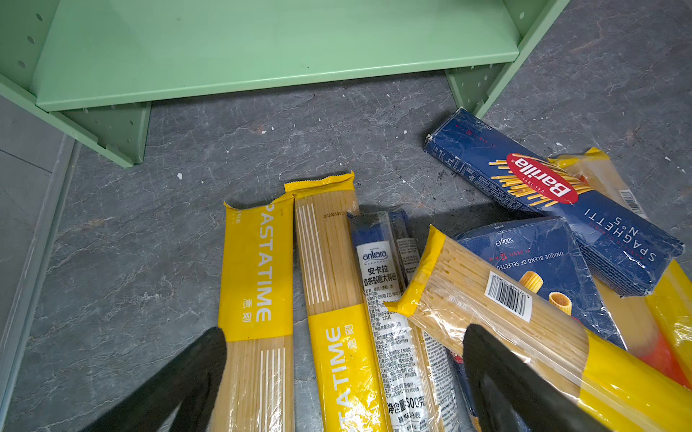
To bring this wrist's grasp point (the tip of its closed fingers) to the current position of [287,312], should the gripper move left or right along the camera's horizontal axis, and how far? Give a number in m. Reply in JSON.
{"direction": "left", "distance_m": 0.064}

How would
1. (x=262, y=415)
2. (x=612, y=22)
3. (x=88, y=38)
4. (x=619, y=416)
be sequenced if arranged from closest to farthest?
(x=619, y=416) < (x=262, y=415) < (x=88, y=38) < (x=612, y=22)

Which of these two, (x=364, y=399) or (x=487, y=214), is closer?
(x=364, y=399)

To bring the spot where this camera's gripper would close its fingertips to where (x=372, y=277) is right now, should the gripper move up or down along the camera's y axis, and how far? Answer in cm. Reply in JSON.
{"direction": "down", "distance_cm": 2.0}

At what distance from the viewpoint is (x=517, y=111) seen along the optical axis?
0.387 meters

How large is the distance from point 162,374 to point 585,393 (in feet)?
0.887

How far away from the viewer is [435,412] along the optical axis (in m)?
0.224

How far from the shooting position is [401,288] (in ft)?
0.847

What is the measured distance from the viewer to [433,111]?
38.2 cm

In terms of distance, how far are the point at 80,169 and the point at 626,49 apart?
917mm

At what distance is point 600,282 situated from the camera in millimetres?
270

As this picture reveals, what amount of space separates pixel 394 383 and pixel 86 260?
392 millimetres

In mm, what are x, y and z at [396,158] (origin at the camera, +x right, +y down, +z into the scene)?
(76, -67, 355)

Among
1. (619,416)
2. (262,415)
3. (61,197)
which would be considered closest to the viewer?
(619,416)

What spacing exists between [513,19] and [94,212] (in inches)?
22.24

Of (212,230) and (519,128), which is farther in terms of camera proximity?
(519,128)

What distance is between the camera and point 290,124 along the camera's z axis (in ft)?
1.222

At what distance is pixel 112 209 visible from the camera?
0.326m

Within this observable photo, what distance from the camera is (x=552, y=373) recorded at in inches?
7.30

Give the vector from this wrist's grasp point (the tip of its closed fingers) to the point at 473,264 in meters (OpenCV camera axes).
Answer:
(0.116, -0.002, 0.123)

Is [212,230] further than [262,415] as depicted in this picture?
Yes

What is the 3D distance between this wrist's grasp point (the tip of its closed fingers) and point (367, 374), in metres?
0.184

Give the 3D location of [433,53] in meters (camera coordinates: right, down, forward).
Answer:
(0.093, -0.150, 0.254)

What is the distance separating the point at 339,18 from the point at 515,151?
257 millimetres

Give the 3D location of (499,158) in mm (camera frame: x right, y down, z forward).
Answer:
(191, -56, 300)

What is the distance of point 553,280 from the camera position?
240mm

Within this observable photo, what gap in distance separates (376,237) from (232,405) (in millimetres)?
211
